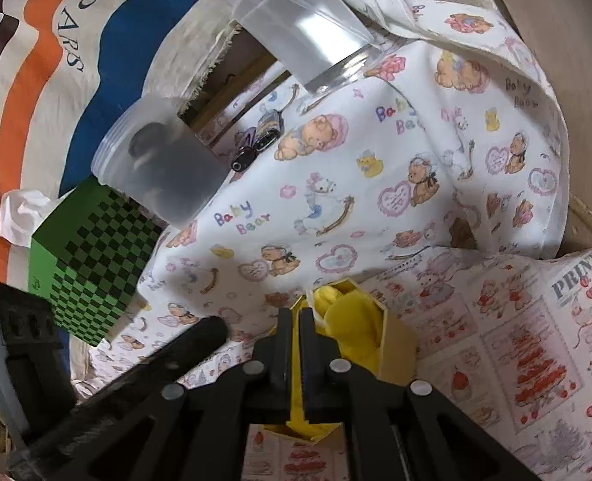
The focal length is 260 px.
proximity winner the surface at (424, 249) vs the surface at (488, 286):
The surface at (488, 286).
the surface at (119, 290) depth value:
22 cm.
the surface at (447, 329) to the surface at (281, 436) depth separation:
2 cm.
the surface at (101, 237) distance from lens:
23 cm.
the surface at (252, 282) observed depth:
23 cm.
Distance (the surface at (101, 237), the surface at (252, 282)):
18 cm.
